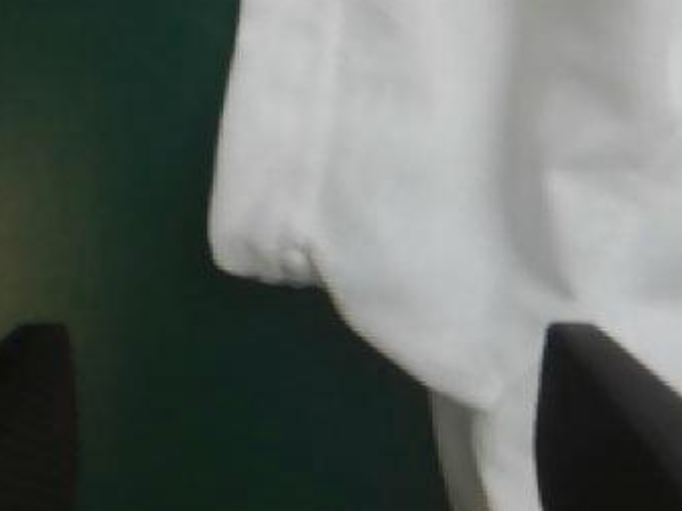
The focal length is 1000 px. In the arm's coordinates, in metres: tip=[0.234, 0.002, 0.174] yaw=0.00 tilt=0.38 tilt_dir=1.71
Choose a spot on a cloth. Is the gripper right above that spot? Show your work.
Cloth: at (599, 37)
Where the gripper would land: (337, 287)
Offset right in the image ~ 0.056 m
Offset up in the image ~ 0.050 m
Image right, in the arm's axes = (cos(yaw), sin(yaw)) = (cos(0.00), sin(0.00)) = (1.000, 0.000)
Image up, in the arm's axes = (-sin(yaw), cos(yaw)) = (0.000, 1.000)
Move = offset right * image right + offset up * image up = 0.056 * (1.000, 0.000) + 0.050 * (0.000, 1.000) = (0.056, 0.050) m
Goal = tip + move = (0.234, 0.002) + (0.056, 0.050) = (0.290, 0.052) m
Length of the move = sqrt(0.056**2 + 0.050**2) = 0.075 m
Lined up (within 0.02 m)? 0.075 >= 0.02, so no
